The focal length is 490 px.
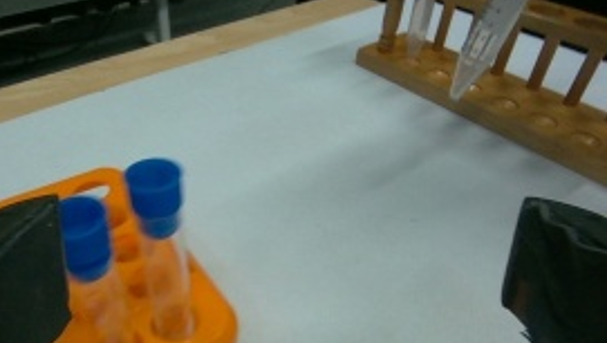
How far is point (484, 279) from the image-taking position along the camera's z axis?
270 millimetres

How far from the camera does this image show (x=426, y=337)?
236 mm

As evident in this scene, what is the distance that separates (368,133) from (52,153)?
229mm

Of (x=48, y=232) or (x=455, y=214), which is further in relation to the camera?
(x=455, y=214)

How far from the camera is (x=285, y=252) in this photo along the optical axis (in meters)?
0.270

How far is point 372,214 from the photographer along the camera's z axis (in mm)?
303

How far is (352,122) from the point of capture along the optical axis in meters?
0.384

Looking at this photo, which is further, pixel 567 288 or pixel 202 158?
pixel 202 158

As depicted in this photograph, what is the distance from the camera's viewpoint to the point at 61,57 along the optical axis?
1.773 metres

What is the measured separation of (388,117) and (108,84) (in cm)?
25.8

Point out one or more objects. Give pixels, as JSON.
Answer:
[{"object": "wooden rack", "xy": [549, 75]}]

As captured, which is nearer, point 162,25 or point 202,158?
point 202,158

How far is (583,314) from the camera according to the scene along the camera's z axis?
7.7 centimetres

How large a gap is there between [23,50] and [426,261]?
1.974 m

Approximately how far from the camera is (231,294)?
243mm

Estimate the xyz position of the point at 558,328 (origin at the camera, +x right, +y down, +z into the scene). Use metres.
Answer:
(0.040, 0.025, 0.081)

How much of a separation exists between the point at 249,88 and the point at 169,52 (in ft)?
0.465

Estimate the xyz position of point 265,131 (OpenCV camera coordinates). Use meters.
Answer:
(-0.030, -0.030, 0.365)
